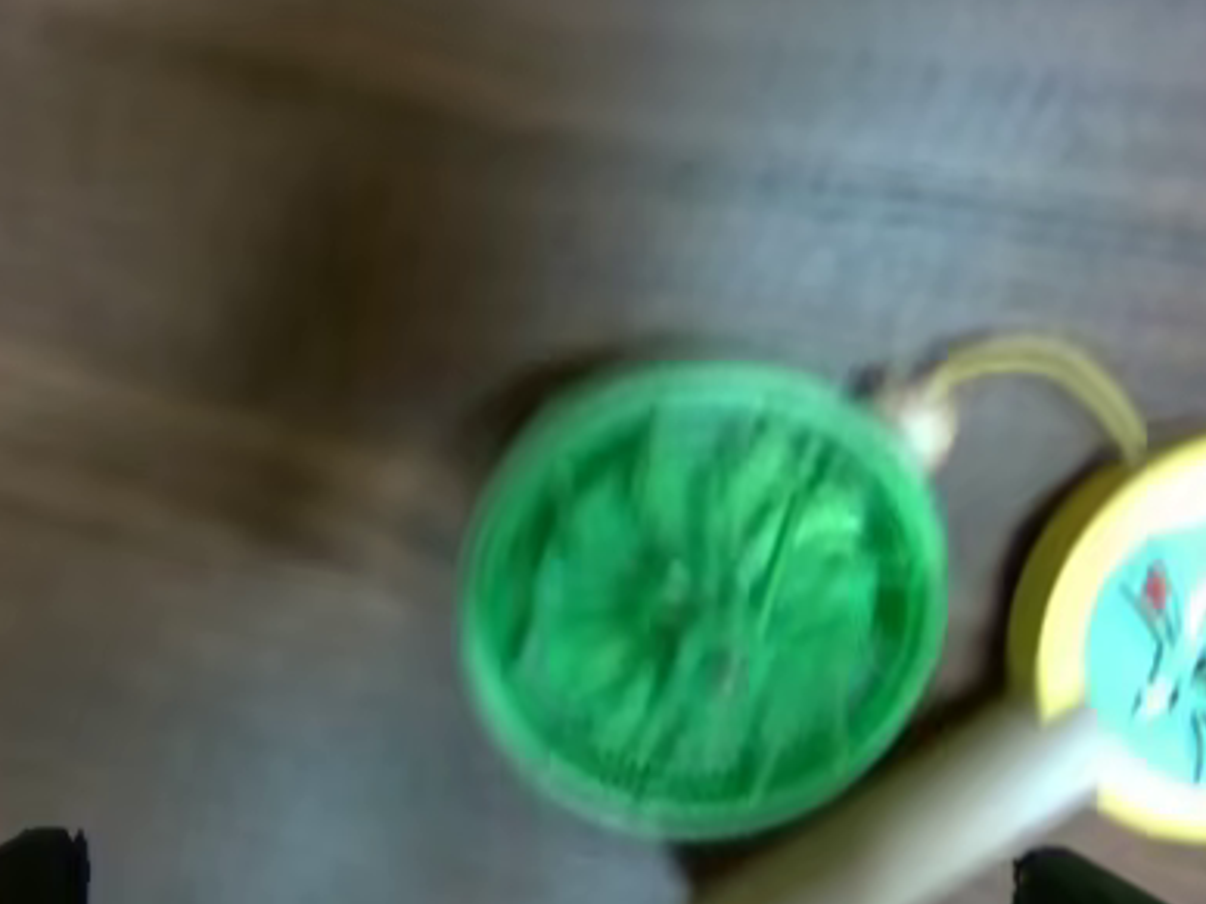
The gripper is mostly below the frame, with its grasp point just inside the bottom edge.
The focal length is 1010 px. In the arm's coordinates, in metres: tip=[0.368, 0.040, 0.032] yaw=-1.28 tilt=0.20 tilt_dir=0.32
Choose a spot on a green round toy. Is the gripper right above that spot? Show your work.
Green round toy: at (707, 585)
Where the gripper would land: (548, 794)
Error right in the image ≈ 0.017 m
Error up in the image ≈ 0.024 m
Image right, in the arm's axes = (cos(yaw), sin(yaw)) = (cos(-1.28), sin(-1.28)) = (0.287, -0.958)
Image up, in the arm's axes = (-sin(yaw), cos(yaw)) = (0.958, 0.287)
Move = error right × image right + error up × image up = 0.017 × (0.287, -0.958) + 0.024 × (0.958, 0.287) = (0.028, -0.009) m
Target = tip + move = (0.368, 0.040) + (0.028, -0.009) = (0.396, 0.031) m
Distance to move = √(0.028² + (-0.009)²) = 0.029 m
Lined up (within 0.02 m)? 0.029 ≥ 0.02, so no
